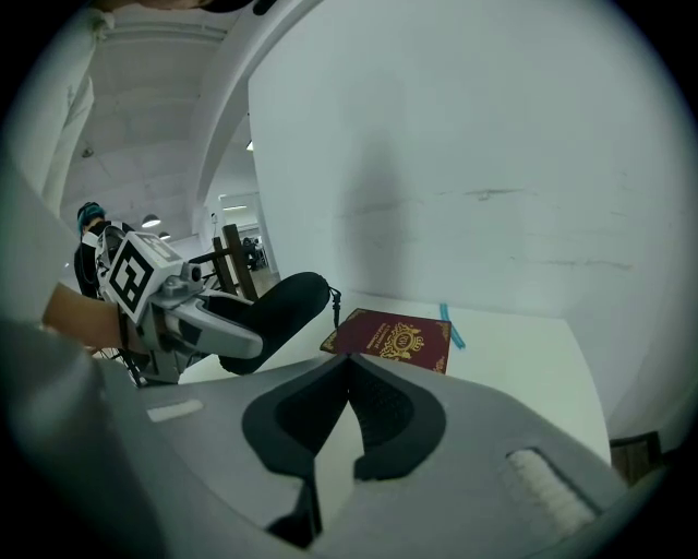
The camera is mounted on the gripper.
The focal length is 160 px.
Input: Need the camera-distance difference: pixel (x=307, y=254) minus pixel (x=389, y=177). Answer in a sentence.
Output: Pixel (x=307, y=254) is 0.33 meters farther back.
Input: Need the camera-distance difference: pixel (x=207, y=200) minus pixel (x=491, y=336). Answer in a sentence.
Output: Pixel (x=207, y=200) is 2.54 meters farther back.
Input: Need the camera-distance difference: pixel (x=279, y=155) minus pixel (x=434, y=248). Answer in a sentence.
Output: Pixel (x=279, y=155) is 0.22 meters farther back.
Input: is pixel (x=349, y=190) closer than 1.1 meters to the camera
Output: yep
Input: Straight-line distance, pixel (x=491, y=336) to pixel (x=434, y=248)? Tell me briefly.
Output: Approximately 0.24 meters.
